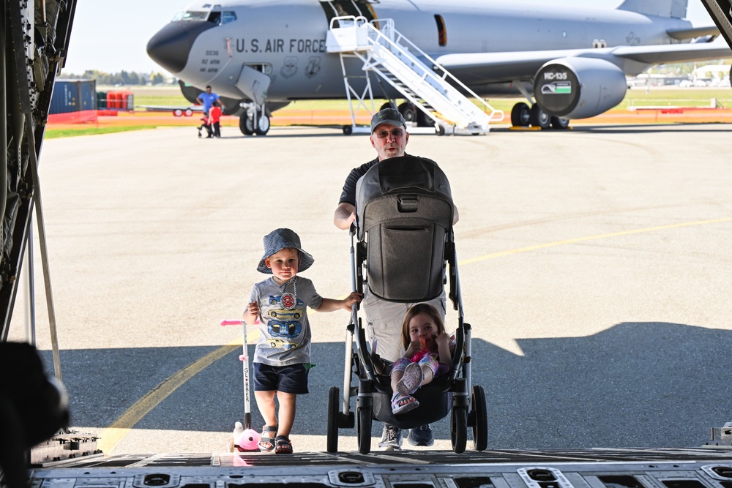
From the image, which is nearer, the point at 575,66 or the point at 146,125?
the point at 575,66

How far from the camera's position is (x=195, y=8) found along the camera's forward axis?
30359mm

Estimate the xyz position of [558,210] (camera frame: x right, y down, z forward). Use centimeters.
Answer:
(311, -55, 1452)

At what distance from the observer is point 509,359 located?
6.74m

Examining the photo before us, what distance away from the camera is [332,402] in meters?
4.54

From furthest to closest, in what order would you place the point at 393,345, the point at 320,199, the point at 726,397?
the point at 320,199, the point at 726,397, the point at 393,345

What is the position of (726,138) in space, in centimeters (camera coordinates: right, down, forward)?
(1252, -366, 3111)

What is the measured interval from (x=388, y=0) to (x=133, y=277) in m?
27.3

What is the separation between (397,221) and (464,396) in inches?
37.1

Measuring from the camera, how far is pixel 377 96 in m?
36.8

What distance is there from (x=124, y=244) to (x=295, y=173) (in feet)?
28.1

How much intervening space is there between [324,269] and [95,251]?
319cm

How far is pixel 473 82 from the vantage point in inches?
1465

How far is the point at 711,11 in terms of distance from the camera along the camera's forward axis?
4.53 meters

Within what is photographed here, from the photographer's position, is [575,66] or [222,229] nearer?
[222,229]

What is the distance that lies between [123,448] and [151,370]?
1596 millimetres

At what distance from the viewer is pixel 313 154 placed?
25.0 meters

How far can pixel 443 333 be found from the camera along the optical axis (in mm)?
4492

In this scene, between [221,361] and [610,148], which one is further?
[610,148]

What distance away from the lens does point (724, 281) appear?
9.44m

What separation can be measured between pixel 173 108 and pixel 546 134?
110 ft

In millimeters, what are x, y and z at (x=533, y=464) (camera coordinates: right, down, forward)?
(677, 894, 3623)

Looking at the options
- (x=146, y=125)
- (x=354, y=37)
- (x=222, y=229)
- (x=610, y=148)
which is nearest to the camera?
(x=222, y=229)
